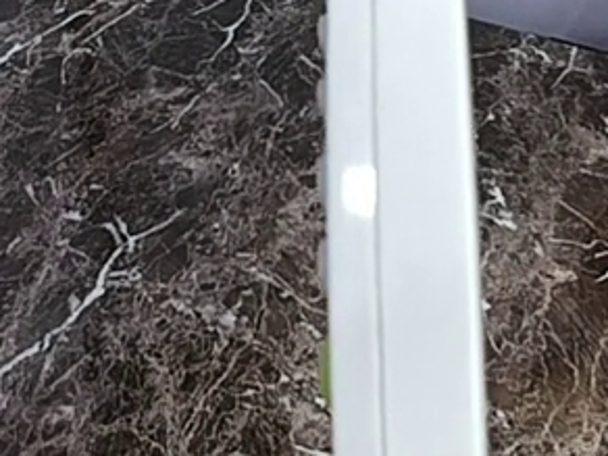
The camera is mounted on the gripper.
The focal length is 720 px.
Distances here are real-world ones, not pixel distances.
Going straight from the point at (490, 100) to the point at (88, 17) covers fifteen inches.
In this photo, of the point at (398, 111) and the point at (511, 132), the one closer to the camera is the point at (398, 111).
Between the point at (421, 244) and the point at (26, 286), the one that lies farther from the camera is the point at (26, 286).
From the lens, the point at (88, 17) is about twenty-six inches away.
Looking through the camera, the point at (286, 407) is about fifteen inches away.
